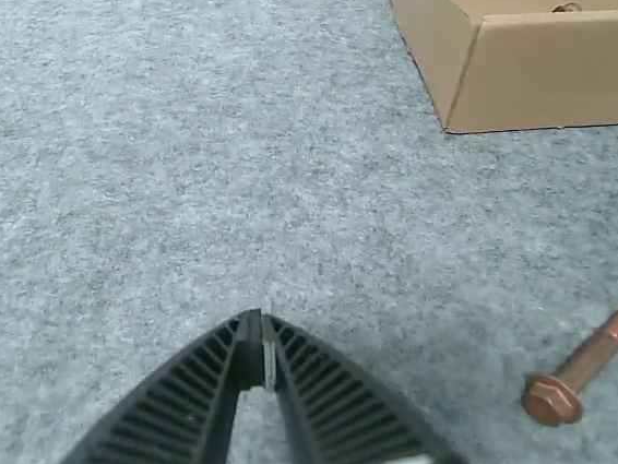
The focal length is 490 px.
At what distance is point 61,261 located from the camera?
8.93 inches

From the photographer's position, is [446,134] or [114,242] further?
[446,134]

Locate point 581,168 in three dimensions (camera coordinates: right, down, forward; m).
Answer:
(0.148, -0.034, 0.274)

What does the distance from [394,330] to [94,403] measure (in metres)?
0.124

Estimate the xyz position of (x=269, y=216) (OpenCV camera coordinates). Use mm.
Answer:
(-20, -8, 247)

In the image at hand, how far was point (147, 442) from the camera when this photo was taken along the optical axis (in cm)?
8.1

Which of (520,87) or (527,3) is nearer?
(520,87)

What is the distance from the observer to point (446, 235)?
0.799 ft

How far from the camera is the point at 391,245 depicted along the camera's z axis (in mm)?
239

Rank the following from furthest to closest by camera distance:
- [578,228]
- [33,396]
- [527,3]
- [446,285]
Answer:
[527,3]
[578,228]
[446,285]
[33,396]

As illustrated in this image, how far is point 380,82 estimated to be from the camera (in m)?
0.317

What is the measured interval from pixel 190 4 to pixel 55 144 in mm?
163

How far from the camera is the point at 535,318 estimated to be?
0.217 meters

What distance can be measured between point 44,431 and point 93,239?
0.089 meters

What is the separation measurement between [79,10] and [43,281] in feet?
0.787

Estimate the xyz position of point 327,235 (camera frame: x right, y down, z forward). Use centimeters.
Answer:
(0.9, 0.2, 24.1)

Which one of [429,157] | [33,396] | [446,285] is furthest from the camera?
[429,157]

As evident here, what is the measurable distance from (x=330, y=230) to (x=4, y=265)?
0.153 meters

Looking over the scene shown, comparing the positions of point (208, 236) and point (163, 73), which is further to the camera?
point (163, 73)

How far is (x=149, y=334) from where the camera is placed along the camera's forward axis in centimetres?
20.6

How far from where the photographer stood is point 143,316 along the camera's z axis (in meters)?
0.211

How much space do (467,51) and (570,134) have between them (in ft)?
0.298

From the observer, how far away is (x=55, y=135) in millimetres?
279
